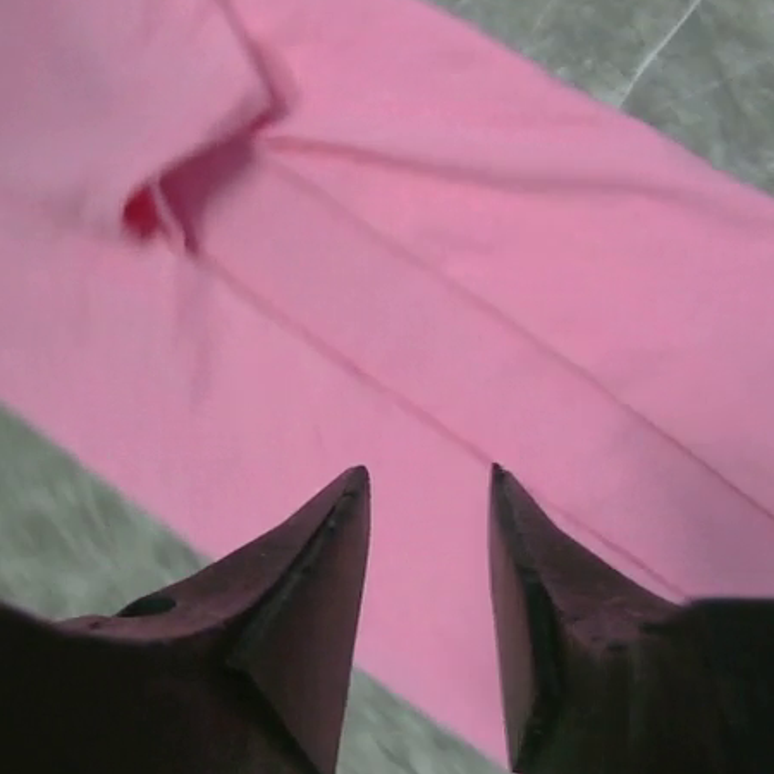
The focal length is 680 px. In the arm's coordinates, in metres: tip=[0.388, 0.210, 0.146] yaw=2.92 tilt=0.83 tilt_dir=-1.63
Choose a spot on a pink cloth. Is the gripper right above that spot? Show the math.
Pink cloth: at (446, 267)
Where the gripper would land: (498, 427)
Gap right in the picture ≈ -0.021 m
Gap up in the picture ≈ 0.066 m
Picture right, in the arm's axes = (cos(yaw), sin(yaw)) = (cos(2.92), sin(2.92)) = (-0.976, 0.220)
Picture up, in the arm's axes = (-sin(yaw), cos(yaw)) = (-0.220, -0.976)
Move = gap right · picture right + gap up · picture up = -0.021 · (-0.976, 0.220) + 0.066 · (-0.220, -0.976) = (0.006, -0.069) m
Target = tip + move = (0.388, 0.210) + (0.006, -0.069) = (0.394, 0.141) m
Distance to move = √(0.006² + (-0.069)²) = 0.069 m
Lined up (within 0.02 m)? 0.069 ≥ 0.02, so no
